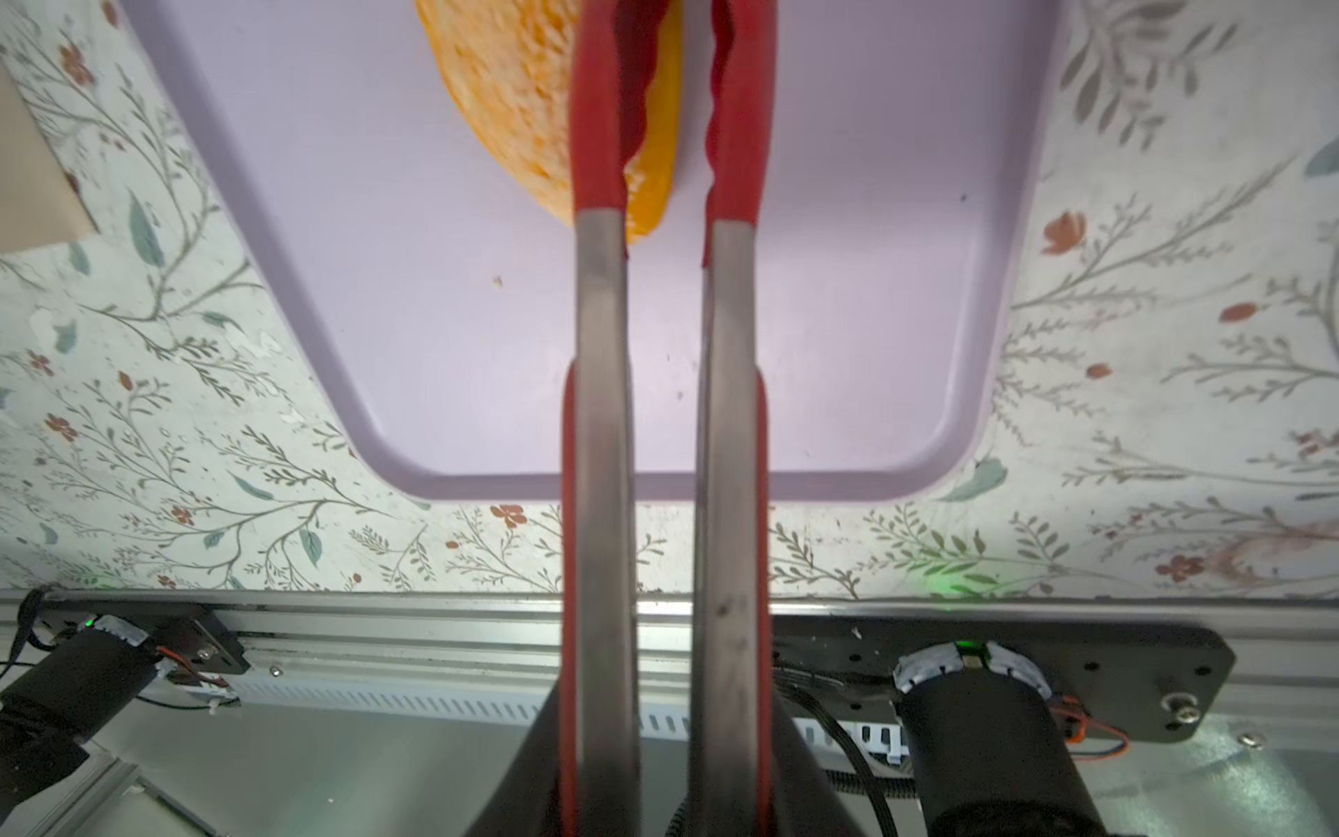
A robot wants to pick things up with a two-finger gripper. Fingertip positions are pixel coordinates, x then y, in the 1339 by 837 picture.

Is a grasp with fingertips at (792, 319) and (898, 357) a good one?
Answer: No

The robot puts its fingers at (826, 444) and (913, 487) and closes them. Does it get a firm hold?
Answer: No

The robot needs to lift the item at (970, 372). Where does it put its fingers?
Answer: [[922, 357], [1018, 407]]

